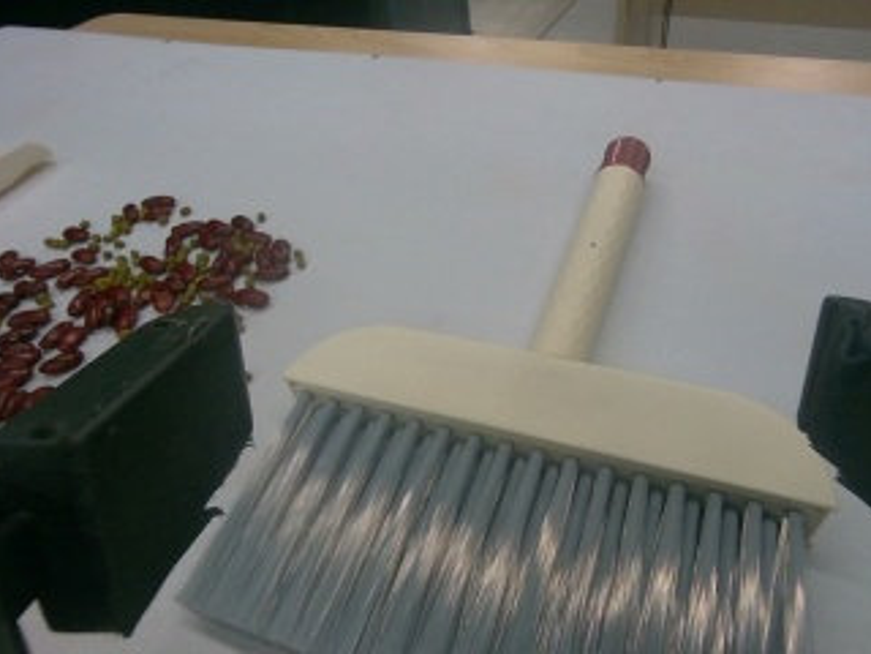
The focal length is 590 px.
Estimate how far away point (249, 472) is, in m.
0.19
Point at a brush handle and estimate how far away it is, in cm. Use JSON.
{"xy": [567, 322], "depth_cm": 19.9}
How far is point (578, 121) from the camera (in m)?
0.34
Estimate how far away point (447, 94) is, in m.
0.38
